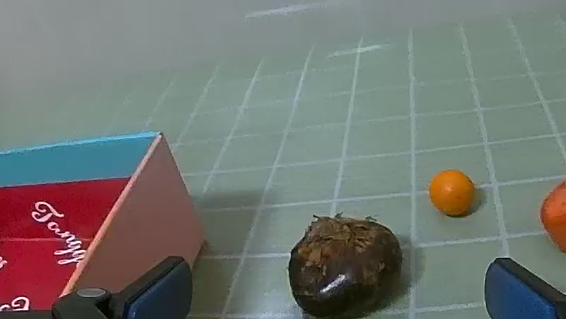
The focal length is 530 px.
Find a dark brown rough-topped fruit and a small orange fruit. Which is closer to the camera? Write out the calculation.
Dark brown rough-topped fruit: pixel (345, 263), depth ≈ 17.6 cm
Small orange fruit: pixel (452, 190), depth ≈ 21.0 cm
Depths: 17.6 < 21.0
Answer: dark brown rough-topped fruit
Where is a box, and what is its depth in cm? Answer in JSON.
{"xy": [30, 224], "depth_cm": 24.9}
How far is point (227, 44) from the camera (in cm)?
47.5
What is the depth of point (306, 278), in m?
0.179
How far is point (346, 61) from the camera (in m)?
0.368
